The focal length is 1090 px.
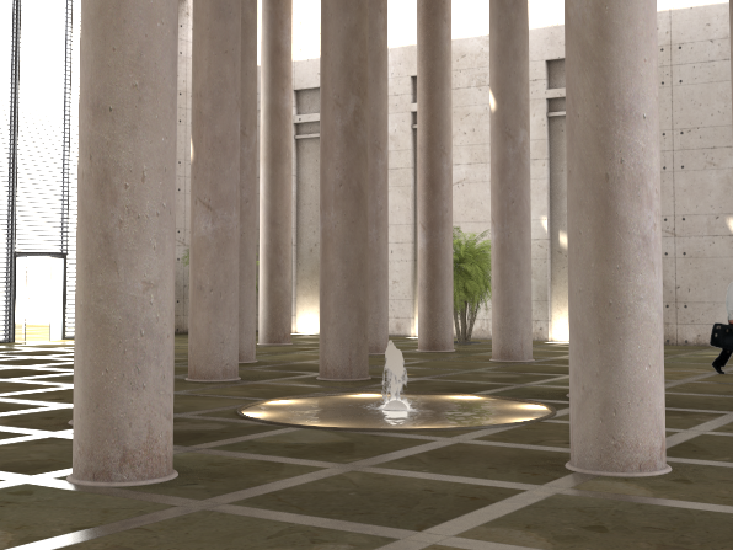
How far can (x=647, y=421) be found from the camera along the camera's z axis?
357 inches

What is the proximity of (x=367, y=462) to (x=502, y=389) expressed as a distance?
6.62 meters

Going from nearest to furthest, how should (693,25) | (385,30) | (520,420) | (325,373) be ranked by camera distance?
1. (520,420)
2. (325,373)
3. (385,30)
4. (693,25)

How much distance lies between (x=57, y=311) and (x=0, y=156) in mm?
4387

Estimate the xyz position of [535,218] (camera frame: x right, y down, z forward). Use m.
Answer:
(4.44, -1.49, 28.54)

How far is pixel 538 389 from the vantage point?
52.7 feet

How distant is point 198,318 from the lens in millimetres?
17473

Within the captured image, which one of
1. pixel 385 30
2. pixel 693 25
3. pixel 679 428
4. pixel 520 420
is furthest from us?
pixel 693 25

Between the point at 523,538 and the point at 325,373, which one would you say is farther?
the point at 325,373

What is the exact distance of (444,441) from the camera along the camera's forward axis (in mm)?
10991

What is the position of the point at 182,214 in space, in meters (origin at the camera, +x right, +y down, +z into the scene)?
(-5.61, -1.85, 33.32)

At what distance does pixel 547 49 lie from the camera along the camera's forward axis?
28324mm

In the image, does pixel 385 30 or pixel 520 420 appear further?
pixel 385 30

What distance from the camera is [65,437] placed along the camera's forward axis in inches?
446

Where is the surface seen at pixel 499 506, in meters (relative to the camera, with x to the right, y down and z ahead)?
(0.95, 1.64, 7.86)

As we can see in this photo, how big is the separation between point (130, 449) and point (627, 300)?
4194 millimetres

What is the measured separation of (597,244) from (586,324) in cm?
68

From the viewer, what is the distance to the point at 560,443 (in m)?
10.8

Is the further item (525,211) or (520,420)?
(525,211)

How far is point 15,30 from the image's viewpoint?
2830 centimetres

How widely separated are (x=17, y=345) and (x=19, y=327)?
1017 mm

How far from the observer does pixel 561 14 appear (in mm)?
28111

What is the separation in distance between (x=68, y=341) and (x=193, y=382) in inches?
491
